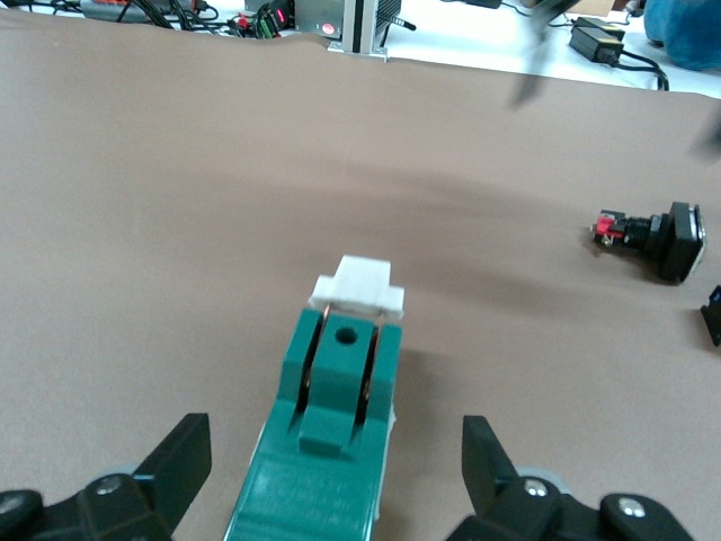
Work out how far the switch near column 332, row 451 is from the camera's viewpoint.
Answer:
approx. 143 mm
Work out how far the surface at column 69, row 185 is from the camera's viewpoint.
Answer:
approx. 304 mm
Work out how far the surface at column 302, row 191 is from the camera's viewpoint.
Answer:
approx. 323 mm
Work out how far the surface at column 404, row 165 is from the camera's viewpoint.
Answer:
approx. 367 mm
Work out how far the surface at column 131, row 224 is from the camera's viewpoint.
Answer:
approx. 276 mm
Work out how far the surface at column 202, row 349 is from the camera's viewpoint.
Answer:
approx. 210 mm
